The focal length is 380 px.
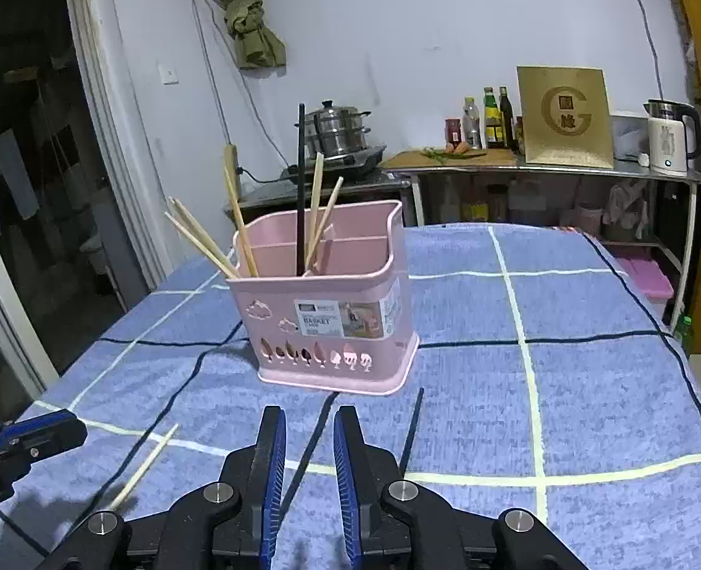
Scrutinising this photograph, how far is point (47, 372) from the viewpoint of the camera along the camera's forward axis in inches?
32.65

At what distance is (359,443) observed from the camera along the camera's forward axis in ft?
0.313

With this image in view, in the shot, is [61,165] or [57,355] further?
[61,165]

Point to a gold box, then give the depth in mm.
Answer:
(565, 116), 930 mm

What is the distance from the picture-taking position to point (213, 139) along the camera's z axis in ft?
4.461

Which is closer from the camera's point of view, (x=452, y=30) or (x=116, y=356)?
(x=116, y=356)

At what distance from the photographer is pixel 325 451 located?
263 mm

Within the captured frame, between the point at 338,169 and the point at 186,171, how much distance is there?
549mm

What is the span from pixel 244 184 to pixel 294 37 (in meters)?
0.770

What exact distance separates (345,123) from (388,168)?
0.296 meters

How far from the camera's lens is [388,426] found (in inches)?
10.82

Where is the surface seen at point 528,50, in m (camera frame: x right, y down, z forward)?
(0.748, -0.962, 1.207)

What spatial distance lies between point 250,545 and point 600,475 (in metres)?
0.241

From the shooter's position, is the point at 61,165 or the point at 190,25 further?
the point at 61,165

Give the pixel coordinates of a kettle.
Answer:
[670,138]

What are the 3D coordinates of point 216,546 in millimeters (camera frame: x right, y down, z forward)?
(-25, 51, 58)

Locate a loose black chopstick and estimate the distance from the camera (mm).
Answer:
(411,434), 264 mm

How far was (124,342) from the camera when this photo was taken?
1.576 ft

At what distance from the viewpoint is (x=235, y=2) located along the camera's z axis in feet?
4.388

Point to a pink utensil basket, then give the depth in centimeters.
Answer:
(328,329), 30.3 centimeters

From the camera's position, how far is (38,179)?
7.165 ft

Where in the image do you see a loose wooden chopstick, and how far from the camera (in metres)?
(144, 467), 0.262 metres
